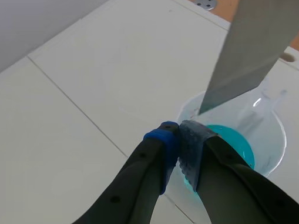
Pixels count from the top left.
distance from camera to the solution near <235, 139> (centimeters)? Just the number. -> 26.1
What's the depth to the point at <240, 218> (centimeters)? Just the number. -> 6.7
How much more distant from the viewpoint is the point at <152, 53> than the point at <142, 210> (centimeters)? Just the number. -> 30.5
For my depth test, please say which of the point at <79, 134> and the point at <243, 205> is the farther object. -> point at <79, 134>
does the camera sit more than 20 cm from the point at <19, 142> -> Yes
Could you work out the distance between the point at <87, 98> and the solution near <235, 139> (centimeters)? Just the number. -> 21.4
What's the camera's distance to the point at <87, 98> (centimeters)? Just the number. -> 34.5
